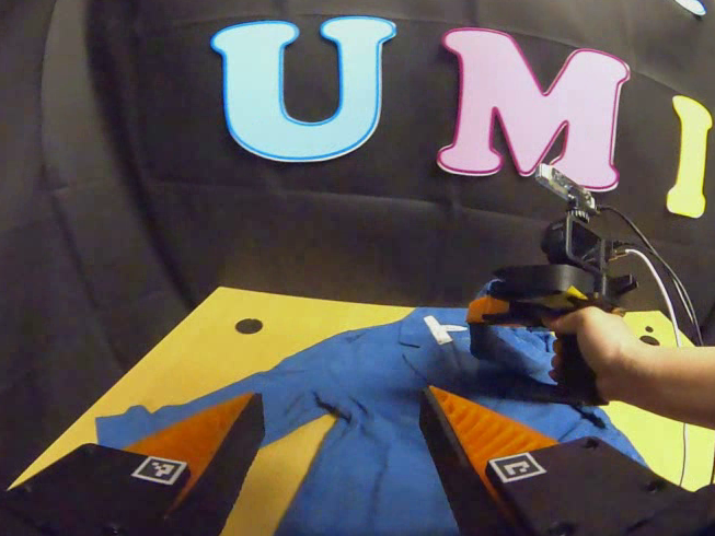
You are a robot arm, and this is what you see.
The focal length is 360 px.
the depth at the surface at (597, 92) in cm?
Answer: 45.4
Could you check which is nearer to the camera, the surface at (296, 379) or the surface at (316, 188)?
Answer: surface at (296, 379)
I'd like to know the distance between the surface at (296, 379) and the surface at (422, 51). Report lengths in cm.
Answer: 63.7
Looking at this photo, what's the depth of the surface at (422, 51) in cm?
Answer: 48.2
distance camera the surface at (452, 377)
Report lengths in cm.
Answer: 50.1
The surface at (330, 31) and the surface at (219, 221): which of them is farther from the lens?
Answer: surface at (219, 221)
